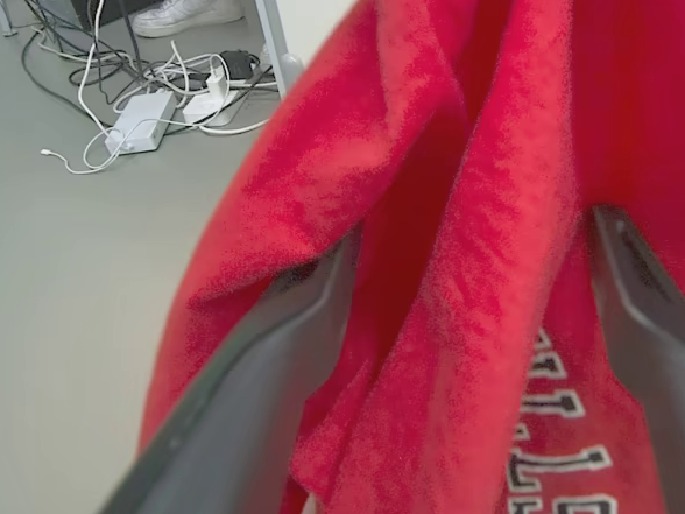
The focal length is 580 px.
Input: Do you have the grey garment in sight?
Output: Nope
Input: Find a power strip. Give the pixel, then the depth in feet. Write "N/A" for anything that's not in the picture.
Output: x=140, y=125, 4.2 feet
